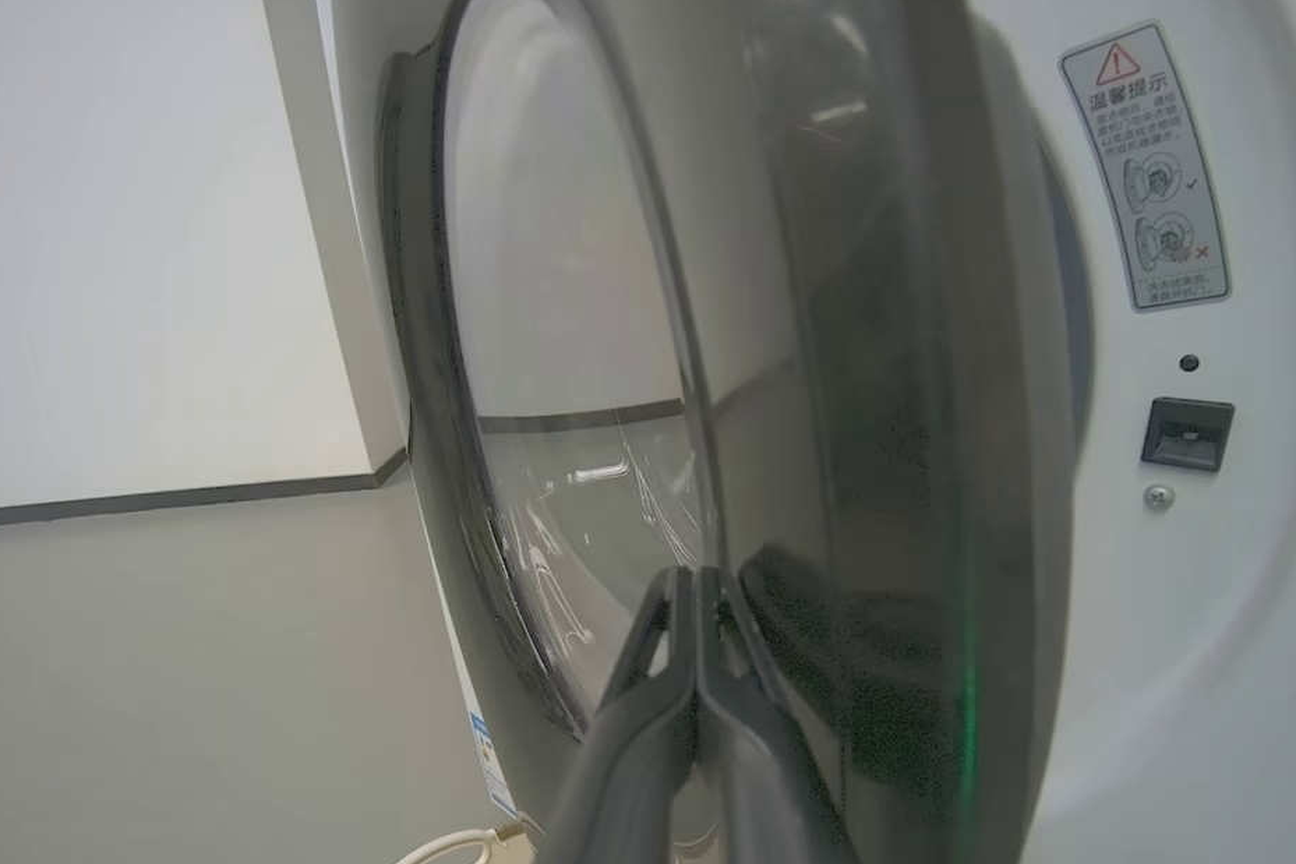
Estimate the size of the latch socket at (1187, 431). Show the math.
Actual size ~ 1.9 cm
Edges: (1182, 468), (1193, 401)
Size in pixels = sqrt((1193 - 1182)**2 + (468 - 401)**2) = 68 px
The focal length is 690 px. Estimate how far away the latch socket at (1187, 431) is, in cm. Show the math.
Distance from the camera = focal length * actual size / size in pixels = 690 * 1.9 / 68 = 19.3 cm
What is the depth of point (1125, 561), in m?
0.21
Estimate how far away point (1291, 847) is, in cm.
19.2
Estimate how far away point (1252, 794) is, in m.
0.20
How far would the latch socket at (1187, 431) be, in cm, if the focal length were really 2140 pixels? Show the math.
Distance from the camera = focal length * actual size / size in pixels = 2140 * 1.9 / 68 = 59.8 cm
